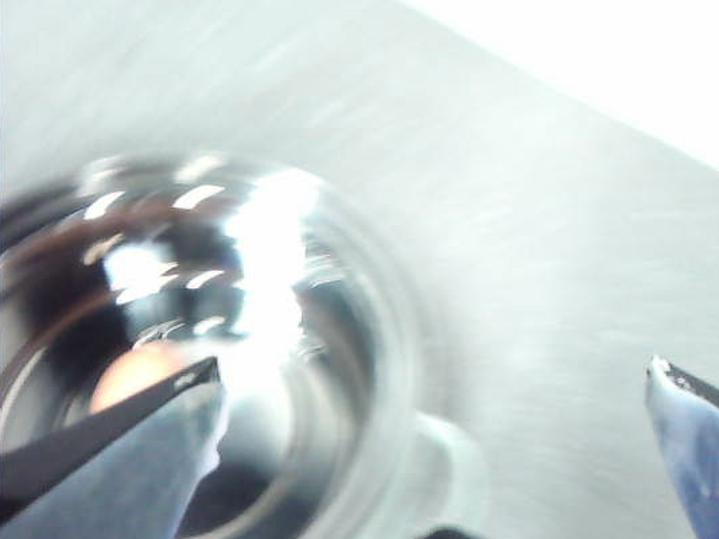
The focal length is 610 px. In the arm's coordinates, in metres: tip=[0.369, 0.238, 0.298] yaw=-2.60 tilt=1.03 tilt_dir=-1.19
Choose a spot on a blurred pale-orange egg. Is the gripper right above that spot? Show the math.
Blurred pale-orange egg: pixel (138, 376)
Spot straight below the gripper: (335, 526)
Error right in the picture ~ -0.101 m
Error up in the picture ~ 0.075 m
Picture right, in the arm's axes = (cos(yaw), sin(yaw)) = (cos(-2.60), sin(-2.60)) = (-0.857, -0.516)
Picture up, in the arm's axes = (-sin(yaw), cos(yaw)) = (0.516, -0.857)
Move = error right * picture right + error up * picture up = -0.101 * (-0.857, -0.516) + 0.075 * (0.516, -0.857) = (0.125, -0.012) m
New position = tip + move = (0.369, 0.238) + (0.125, -0.012) = (0.494, 0.226) m
Length of the move = sqrt(0.125**2 + (-0.012)**2) = 0.126 m
Lined up (within 0.02 m)? 0.126 >= 0.02, so no
